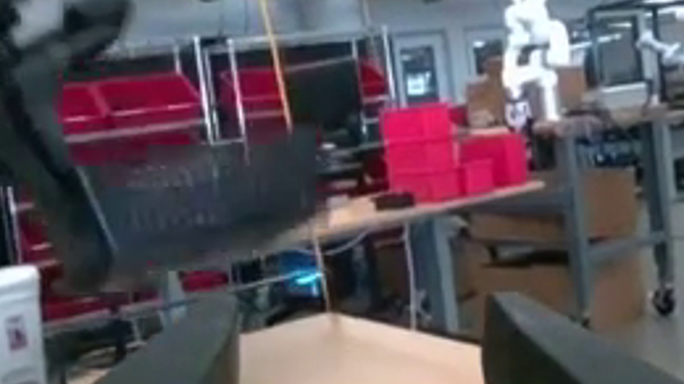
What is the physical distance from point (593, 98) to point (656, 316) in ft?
3.218

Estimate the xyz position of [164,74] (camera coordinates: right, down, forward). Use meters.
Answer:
(-0.973, -0.636, 4.555)

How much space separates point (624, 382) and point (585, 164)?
12.234 ft

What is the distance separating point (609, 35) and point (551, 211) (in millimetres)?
2150

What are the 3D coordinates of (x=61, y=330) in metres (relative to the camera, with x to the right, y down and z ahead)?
(-1.347, 0.662, 3.984)

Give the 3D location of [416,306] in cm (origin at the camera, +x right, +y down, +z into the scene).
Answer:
(29.8, 47.0, 353.6)

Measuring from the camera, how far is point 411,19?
5.299m

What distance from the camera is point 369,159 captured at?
401.3 centimetres

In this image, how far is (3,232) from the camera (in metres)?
3.962

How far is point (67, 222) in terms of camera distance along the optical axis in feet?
1.349

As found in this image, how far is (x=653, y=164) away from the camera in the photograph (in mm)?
3858

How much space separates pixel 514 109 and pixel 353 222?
39.30 inches

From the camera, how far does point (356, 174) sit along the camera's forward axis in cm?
400.6

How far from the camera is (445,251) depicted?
3.507m

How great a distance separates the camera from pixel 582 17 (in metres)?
5.363

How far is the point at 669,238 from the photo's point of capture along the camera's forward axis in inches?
153.21
